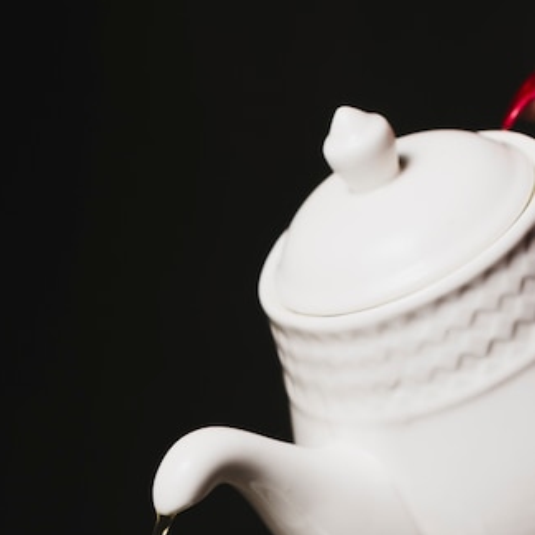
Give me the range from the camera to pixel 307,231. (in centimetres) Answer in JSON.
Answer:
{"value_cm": 65.1}
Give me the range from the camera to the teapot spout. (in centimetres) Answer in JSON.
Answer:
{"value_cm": 64.0}
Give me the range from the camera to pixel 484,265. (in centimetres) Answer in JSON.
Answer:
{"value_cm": 61.6}
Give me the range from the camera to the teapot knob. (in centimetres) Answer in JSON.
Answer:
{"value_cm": 63.4}
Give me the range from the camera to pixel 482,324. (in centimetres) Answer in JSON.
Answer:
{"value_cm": 62.2}
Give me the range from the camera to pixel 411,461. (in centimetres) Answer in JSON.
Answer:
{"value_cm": 63.5}
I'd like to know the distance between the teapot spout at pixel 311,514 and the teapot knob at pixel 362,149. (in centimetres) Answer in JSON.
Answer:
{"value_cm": 9.9}
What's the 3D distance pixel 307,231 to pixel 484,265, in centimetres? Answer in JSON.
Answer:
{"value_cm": 5.8}
